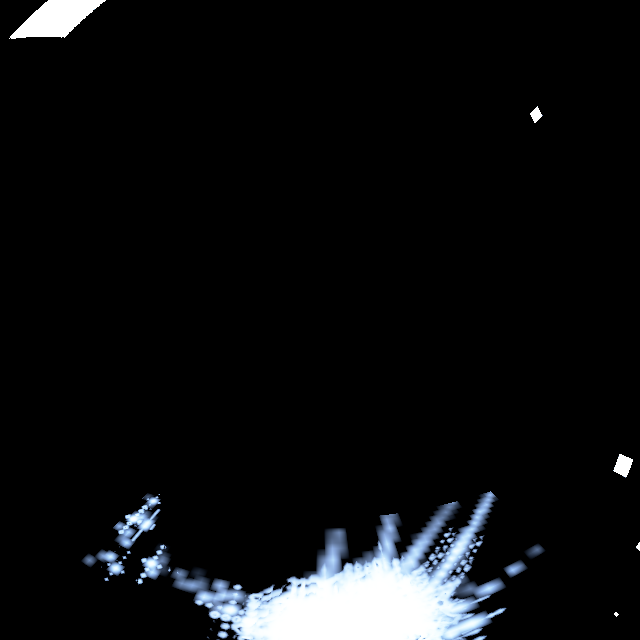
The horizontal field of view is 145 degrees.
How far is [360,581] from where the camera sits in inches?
0.54

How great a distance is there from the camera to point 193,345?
0.037 m

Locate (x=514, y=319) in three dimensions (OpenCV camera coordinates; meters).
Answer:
(0.030, 0.000, 0.031)

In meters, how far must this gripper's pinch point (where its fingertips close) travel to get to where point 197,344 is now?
0.096

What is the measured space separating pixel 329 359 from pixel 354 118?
29mm

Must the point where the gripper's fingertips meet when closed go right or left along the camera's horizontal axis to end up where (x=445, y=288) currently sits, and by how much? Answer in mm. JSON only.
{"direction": "right", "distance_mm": 20}

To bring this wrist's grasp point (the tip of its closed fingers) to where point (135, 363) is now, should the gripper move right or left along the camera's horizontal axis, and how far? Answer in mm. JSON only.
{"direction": "left", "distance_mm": 22}

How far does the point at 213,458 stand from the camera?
0.025 meters

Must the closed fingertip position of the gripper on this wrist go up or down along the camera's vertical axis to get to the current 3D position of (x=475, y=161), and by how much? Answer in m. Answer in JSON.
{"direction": "up", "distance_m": 0.016}

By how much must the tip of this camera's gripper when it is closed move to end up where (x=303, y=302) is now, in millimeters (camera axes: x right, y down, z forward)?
(0, -1, -96)

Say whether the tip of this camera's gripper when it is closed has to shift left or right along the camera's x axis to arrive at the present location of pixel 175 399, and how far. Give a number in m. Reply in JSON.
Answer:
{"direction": "left", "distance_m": 0.018}

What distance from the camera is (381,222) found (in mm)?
27

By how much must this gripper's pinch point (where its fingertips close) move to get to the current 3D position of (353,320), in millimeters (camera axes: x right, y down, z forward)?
(7, 2, -96)

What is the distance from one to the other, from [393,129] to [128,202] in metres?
0.032

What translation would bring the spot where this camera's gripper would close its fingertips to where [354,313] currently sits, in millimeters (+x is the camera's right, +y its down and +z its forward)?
(7, 1, -96)

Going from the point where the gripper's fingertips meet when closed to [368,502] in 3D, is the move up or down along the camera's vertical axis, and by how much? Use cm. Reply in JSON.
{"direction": "down", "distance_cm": 1.9}

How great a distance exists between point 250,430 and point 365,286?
0.023 meters

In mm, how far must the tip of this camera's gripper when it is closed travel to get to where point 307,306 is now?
96

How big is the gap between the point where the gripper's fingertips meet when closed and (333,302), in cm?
9.7

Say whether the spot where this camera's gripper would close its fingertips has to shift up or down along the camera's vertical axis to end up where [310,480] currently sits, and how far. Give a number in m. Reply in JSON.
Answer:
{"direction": "down", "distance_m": 0.018}
